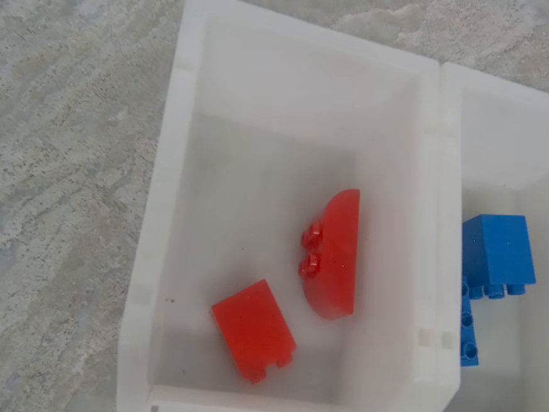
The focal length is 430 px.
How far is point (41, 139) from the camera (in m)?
0.23
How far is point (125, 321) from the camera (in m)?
0.15
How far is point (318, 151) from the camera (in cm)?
26.4
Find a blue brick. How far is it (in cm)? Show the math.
Pixel: (500, 269)
Edge pixels: (489, 215), (502, 296)
Apparent span = sqrt((502 - 489)^2 + (296 - 215)^2) = 82 px
Physical span: about 4.4 cm
Distance from the camera = focal length * physical span / apparent span = 430 * 4.4 / 82 = 23.1 cm
